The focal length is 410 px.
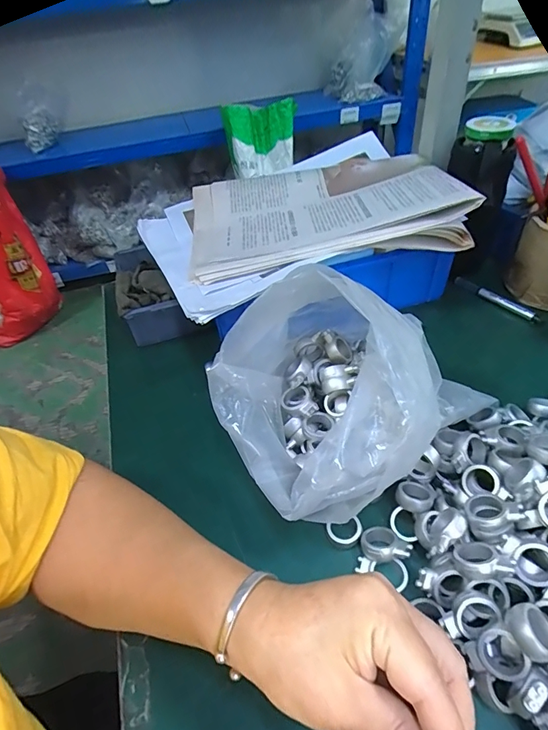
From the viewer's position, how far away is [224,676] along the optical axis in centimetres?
25.4

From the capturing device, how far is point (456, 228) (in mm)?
395

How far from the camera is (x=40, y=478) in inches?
9.66

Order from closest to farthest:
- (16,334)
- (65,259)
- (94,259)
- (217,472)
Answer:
1. (217,472)
2. (16,334)
3. (94,259)
4. (65,259)

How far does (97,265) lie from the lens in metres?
2.26

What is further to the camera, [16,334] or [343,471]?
[16,334]

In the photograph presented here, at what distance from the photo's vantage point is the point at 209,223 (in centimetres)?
46.8

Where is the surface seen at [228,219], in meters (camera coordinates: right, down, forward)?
(-0.051, -0.166, 0.471)

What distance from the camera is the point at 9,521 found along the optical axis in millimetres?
215

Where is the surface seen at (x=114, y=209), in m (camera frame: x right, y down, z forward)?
(-0.896, -0.877, 2.338)

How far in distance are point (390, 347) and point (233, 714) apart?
9.37 inches

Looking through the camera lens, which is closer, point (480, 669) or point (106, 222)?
point (480, 669)

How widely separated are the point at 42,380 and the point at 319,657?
6.004ft

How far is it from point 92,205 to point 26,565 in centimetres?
262.5

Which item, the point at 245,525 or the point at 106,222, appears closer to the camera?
the point at 245,525

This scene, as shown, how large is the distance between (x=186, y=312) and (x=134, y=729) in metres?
0.29

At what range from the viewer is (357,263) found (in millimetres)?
423

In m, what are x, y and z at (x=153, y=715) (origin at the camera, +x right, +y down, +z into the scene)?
(-0.071, 0.208, 0.244)

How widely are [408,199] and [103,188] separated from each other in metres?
2.46

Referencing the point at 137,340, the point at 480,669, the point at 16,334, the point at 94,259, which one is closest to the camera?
the point at 480,669

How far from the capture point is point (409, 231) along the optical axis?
392mm

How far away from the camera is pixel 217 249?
1.389 feet

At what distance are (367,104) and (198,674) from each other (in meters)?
1.84
